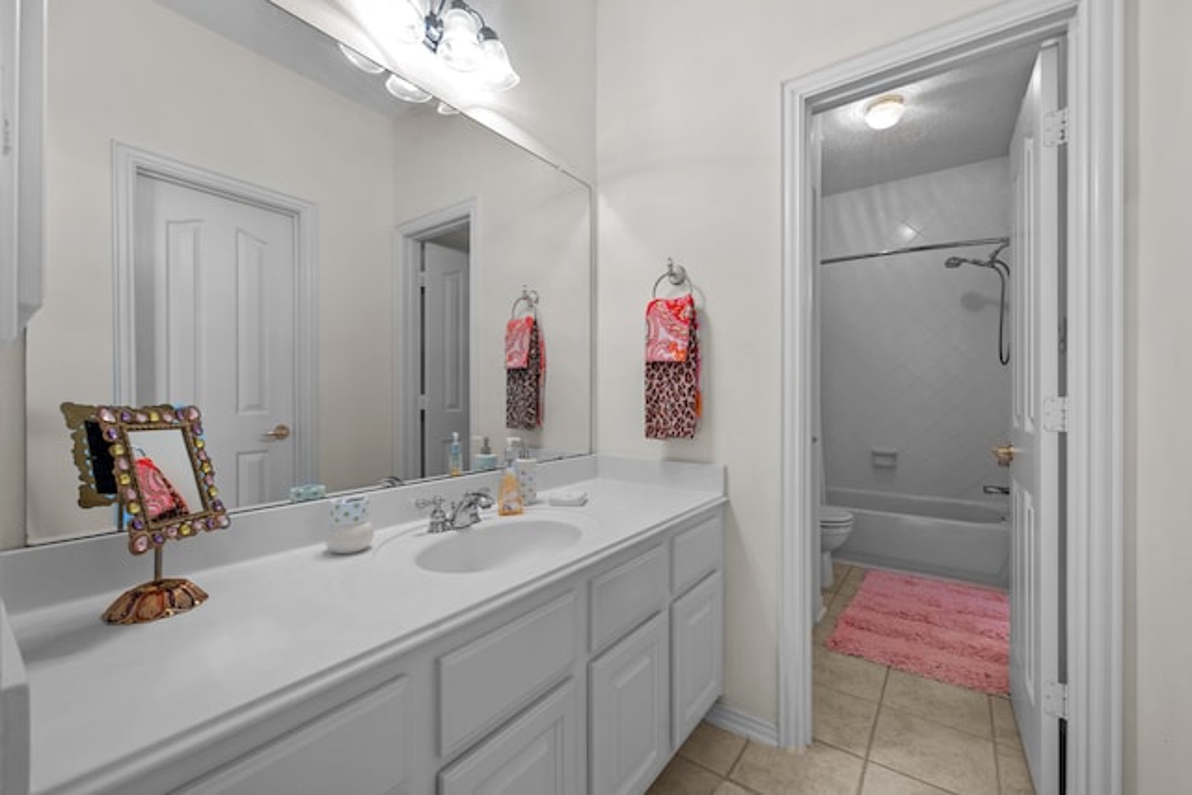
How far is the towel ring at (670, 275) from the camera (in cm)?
176.7
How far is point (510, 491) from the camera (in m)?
1.42
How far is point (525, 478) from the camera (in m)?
1.54
